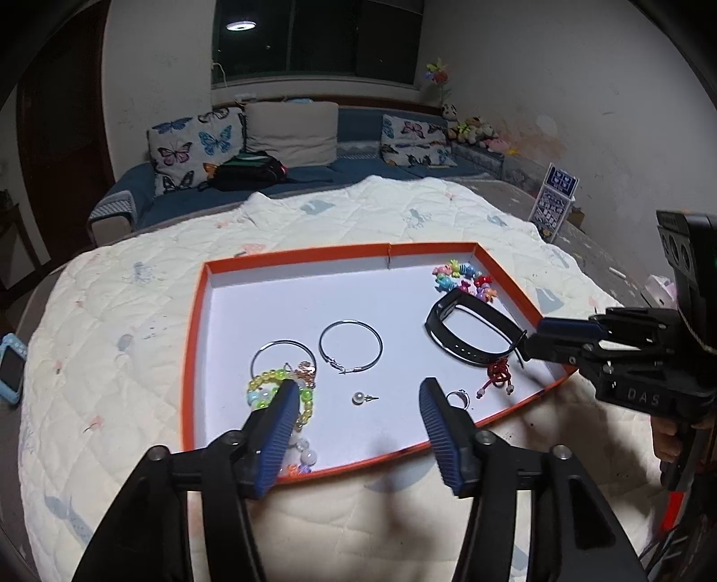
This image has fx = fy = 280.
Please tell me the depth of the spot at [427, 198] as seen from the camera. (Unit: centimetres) It's 43.5 cm away.
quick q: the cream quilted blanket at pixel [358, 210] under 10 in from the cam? No.
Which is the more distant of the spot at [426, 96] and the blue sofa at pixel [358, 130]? The farther one is the spot at [426, 96].
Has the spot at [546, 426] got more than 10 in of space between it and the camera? No.
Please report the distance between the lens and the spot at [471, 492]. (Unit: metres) It's 0.063 m away.
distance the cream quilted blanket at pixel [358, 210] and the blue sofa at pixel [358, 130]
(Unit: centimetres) Best guess: 176.3 cm.
